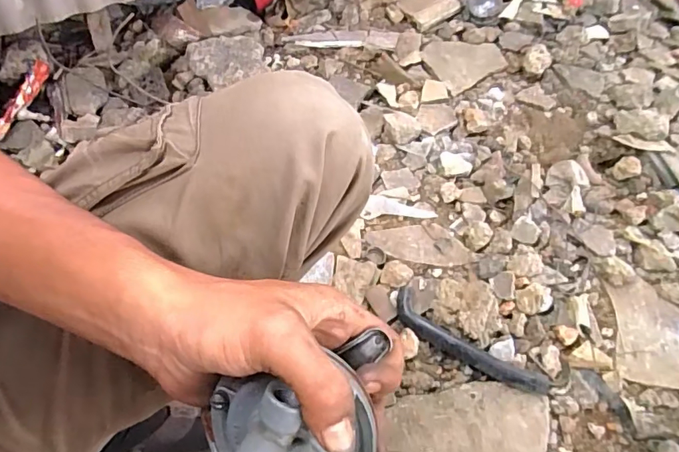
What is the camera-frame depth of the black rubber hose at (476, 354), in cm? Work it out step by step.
Opposite edges: (397, 296), (547, 394)
Physical size parallel to the image plane: about 23.6 cm
Size in the image = sqrt((547 - 397)^2 + (394 - 296)^2) = 179 px
Focal length: about 480 px
Distance from the camera = focal length * physical size / size in the image = 480 * 23.6 / 179 = 63.3 cm
